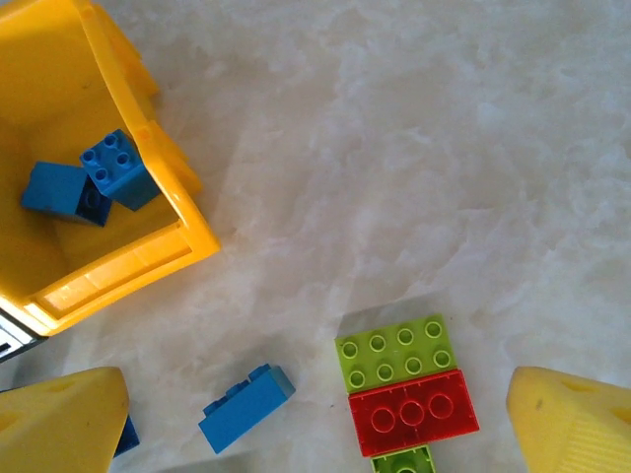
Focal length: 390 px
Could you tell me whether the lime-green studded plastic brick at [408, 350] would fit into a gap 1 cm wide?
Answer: no
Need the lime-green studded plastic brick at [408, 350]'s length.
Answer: 6.2 cm
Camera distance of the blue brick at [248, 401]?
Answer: 20.9 cm
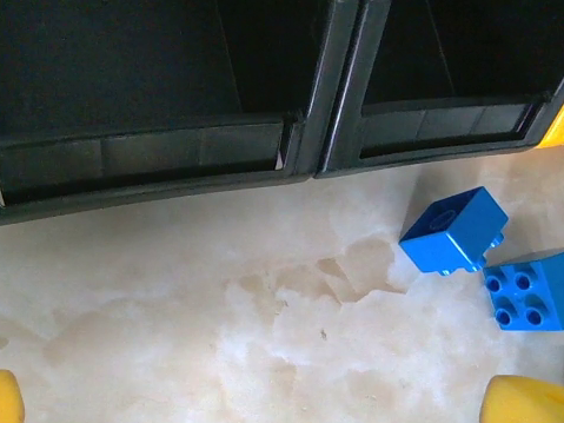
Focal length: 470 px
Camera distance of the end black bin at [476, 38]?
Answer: 22.4 cm
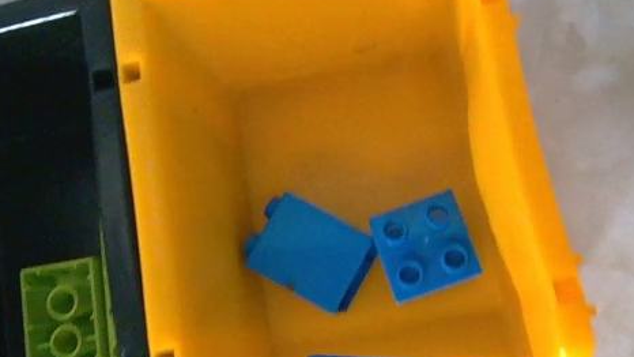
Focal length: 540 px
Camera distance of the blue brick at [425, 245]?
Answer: 18.6 cm
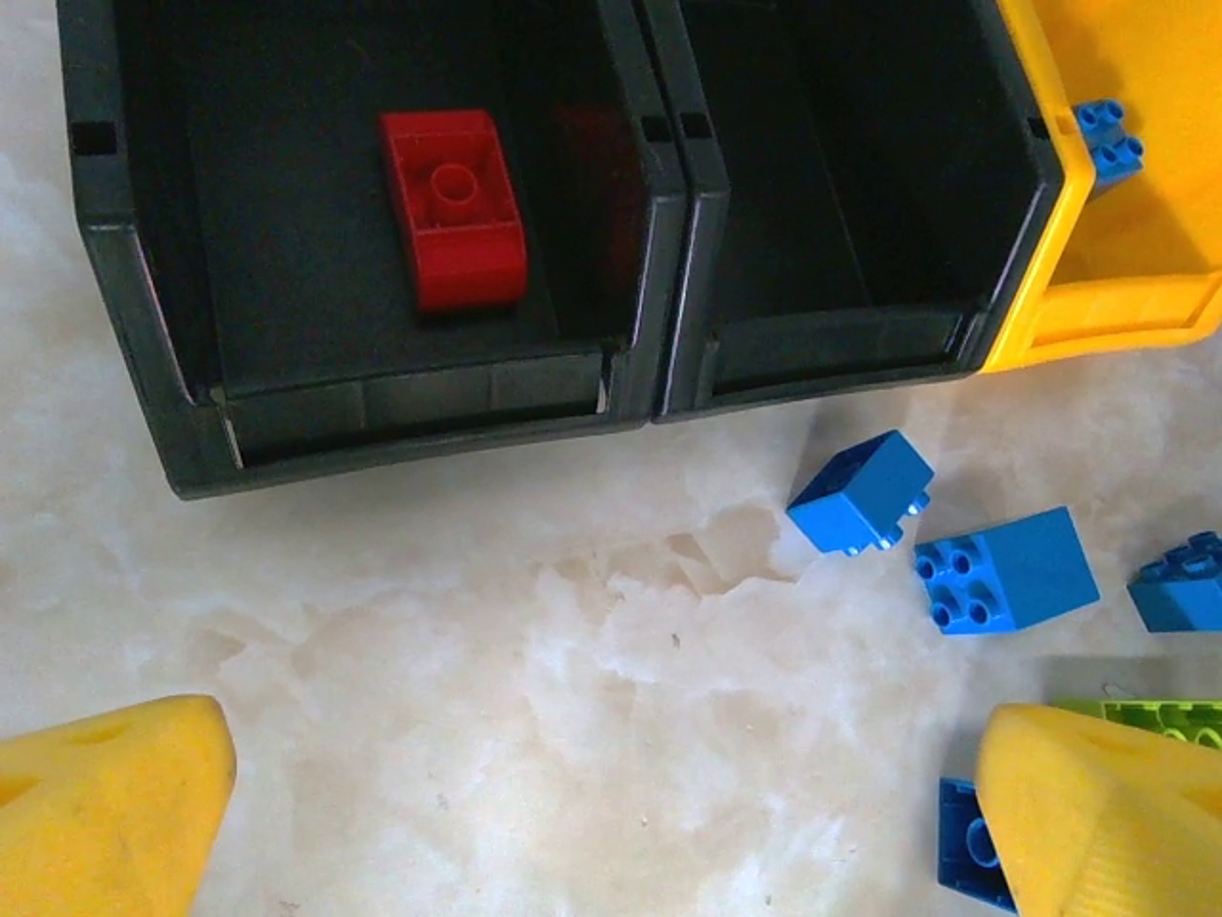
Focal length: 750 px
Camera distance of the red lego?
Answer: 20.9 cm
